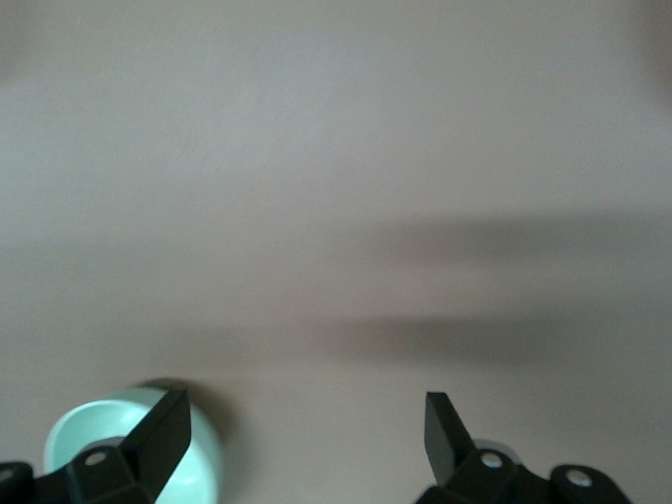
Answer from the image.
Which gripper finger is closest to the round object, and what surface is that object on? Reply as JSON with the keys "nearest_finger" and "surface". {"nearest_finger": "left", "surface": "plain pale surface"}
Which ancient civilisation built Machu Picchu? The Inca
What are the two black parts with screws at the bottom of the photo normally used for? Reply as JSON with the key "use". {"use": "gripping and holding objects"}
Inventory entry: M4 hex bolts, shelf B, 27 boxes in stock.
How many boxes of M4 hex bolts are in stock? 27 boxes
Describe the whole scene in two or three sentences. Two black gripper fingers reach in from the bottom of the view, over a plain, pale grey surface. A light mint-green round container sits at the lower left, partly hidden by the left finger. Soft shadows fall across the otherwise empty surface.
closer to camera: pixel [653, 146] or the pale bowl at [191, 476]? pixel [653, 146]
